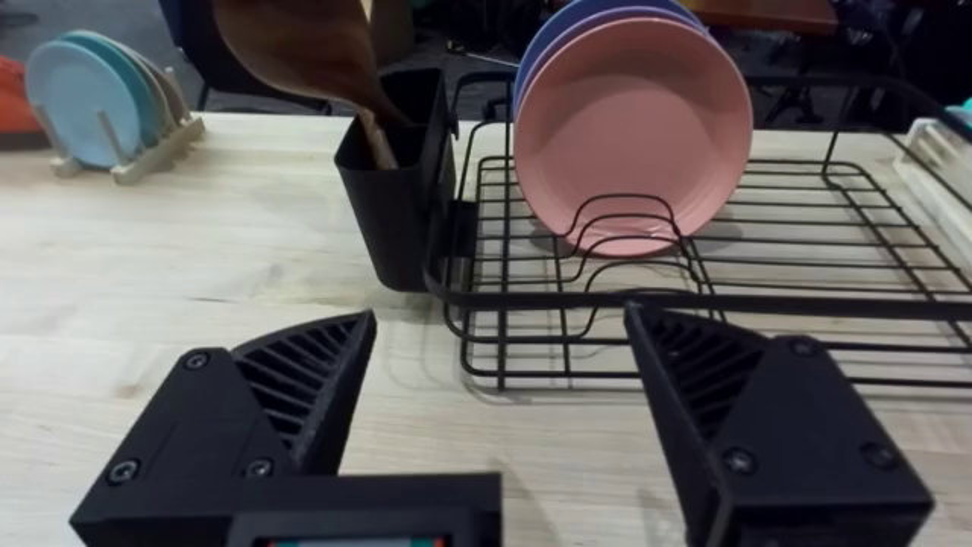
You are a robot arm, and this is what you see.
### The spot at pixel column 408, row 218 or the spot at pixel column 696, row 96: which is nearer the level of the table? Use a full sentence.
The one that's lower is the spot at pixel column 408, row 218.

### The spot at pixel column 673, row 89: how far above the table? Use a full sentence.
The spot at pixel column 673, row 89 is 12.4 centimetres above the table.

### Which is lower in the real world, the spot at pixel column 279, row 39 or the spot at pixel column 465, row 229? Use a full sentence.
The one that's lower is the spot at pixel column 465, row 229.

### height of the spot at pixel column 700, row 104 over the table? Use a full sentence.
The spot at pixel column 700, row 104 is 11.5 centimetres above the table.

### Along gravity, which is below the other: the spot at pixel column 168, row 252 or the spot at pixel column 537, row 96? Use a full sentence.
The one that's lower is the spot at pixel column 168, row 252.

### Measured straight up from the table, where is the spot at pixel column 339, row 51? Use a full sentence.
Measured up from the table, the spot at pixel column 339, row 51 is at 18.7 centimetres.

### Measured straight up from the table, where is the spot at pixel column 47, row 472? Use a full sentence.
The spot at pixel column 47, row 472 is 0.0 centimetres above the table.

